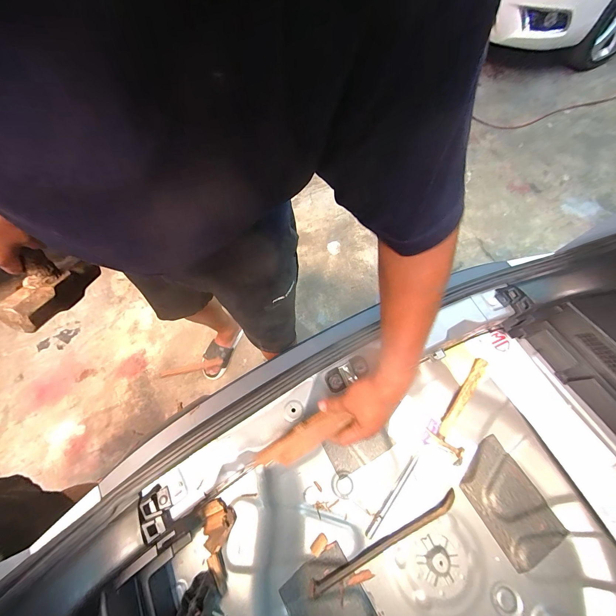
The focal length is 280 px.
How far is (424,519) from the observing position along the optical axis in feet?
2.04

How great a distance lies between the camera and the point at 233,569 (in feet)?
1.77

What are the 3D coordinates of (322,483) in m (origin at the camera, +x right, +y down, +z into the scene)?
(0.035, 0.415, 0.665)

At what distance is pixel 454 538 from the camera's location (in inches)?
23.69

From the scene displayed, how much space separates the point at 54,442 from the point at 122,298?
0.62 meters

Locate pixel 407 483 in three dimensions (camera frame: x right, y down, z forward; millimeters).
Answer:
(237, 415, 664)

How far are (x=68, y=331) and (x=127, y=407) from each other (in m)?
0.47

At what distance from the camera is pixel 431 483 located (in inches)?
25.75

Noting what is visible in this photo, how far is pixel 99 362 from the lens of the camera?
3.961 ft

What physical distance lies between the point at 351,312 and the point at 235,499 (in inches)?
35.80

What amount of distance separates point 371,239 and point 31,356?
1.66 meters

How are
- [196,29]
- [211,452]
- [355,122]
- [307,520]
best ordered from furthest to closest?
[307,520]
[211,452]
[196,29]
[355,122]

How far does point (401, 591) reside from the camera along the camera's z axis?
0.57m

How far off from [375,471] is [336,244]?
1.08m

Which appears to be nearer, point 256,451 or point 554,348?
point 256,451

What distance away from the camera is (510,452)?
0.67 m

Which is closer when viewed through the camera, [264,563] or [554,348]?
[264,563]

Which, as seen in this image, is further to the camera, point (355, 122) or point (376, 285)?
point (376, 285)

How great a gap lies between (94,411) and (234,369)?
0.56 meters

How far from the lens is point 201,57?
0.39 meters

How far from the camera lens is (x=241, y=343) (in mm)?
1285

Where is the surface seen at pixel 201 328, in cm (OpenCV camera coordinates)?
(-49.4, 9.5, 130.2)

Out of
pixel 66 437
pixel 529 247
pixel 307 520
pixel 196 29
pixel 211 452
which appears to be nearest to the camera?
pixel 196 29
